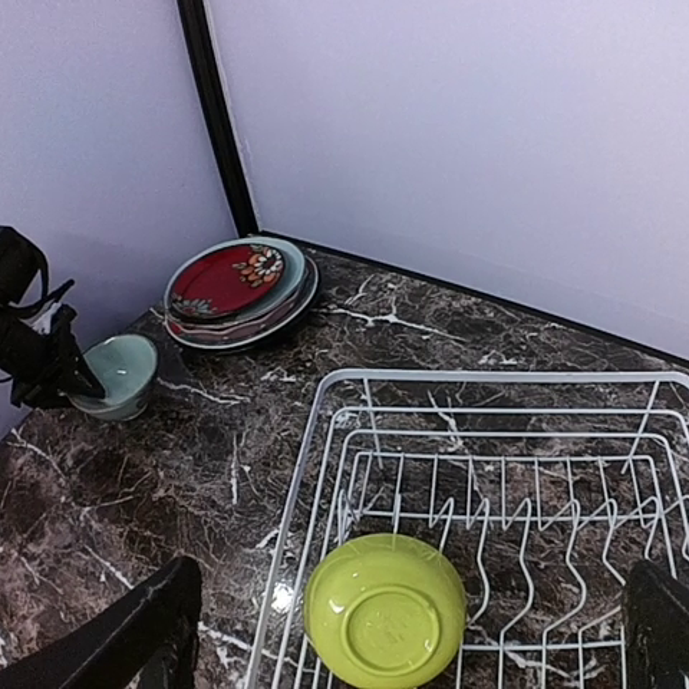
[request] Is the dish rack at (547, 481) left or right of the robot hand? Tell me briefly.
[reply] Looks like right.
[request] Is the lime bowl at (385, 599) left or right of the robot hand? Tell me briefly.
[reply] Looks like left.
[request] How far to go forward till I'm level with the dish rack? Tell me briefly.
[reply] 27.2 centimetres.
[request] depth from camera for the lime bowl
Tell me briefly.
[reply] Close to 26.0 centimetres.
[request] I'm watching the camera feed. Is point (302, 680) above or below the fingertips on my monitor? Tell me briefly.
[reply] Point (302, 680) appears below the fingertips in the photo.
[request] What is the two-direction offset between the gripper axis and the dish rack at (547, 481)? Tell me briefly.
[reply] Go 12.4 centimetres right and 21.0 centimetres down.
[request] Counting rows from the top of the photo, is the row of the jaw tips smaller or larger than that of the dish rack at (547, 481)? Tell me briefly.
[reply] The row number is larger for the jaw tips.
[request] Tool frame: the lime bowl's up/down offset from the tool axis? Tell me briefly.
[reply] Estimate: 15.8 centimetres down.
